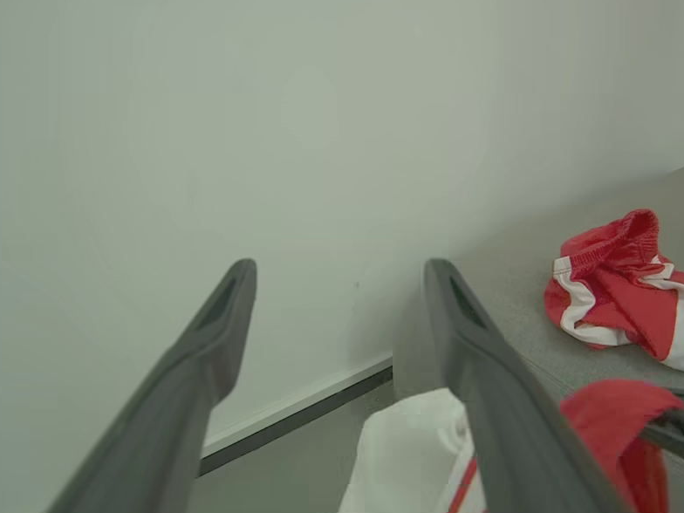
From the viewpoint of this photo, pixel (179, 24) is 43 centimeters away.
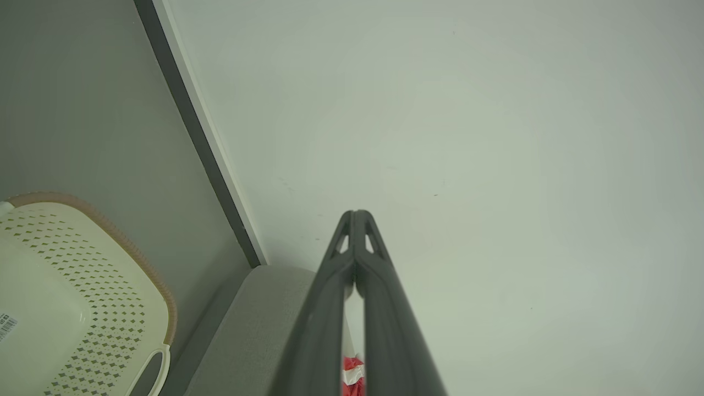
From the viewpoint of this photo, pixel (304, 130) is 43 centimeters away.
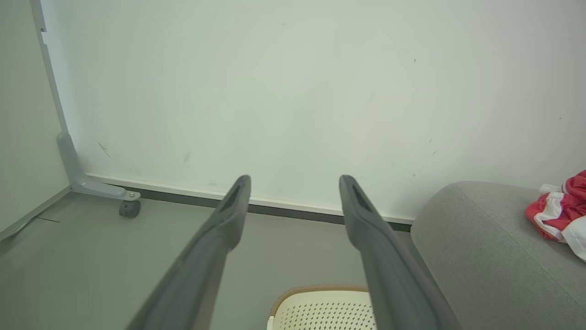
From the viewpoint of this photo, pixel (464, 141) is 68 centimeters away.
